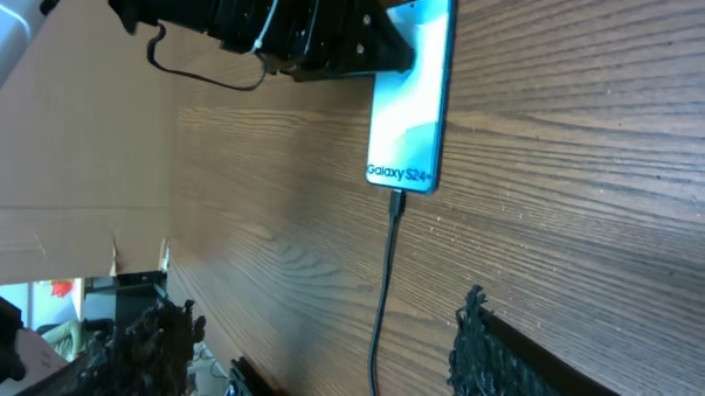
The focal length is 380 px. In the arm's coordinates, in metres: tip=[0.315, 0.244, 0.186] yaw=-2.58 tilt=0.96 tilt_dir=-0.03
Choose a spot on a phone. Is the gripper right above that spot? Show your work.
Phone: pixel (409, 92)
Going straight down, the gripper lands at: (588, 254)
Error right in the picture: about -0.124 m
Error up in the picture: about 0.122 m
Picture right, in the arm's axes = (cos(yaw), sin(yaw)) = (cos(-2.58), sin(-2.58)) = (-0.846, -0.533)
Picture up, in the arm's axes = (-sin(yaw), cos(yaw)) = (0.533, -0.846)
Move = error right * picture right + error up * picture up = -0.124 * (-0.846, -0.533) + 0.122 * (0.533, -0.846) = (0.170, -0.037) m
New position = tip + move = (0.315, 0.244) + (0.170, -0.037) = (0.485, 0.207) m
Length of the move = sqrt(0.170^2 + (-0.037)^2) = 0.174 m
Lined up (within 0.02 m)? 0.174 >= 0.02, so no
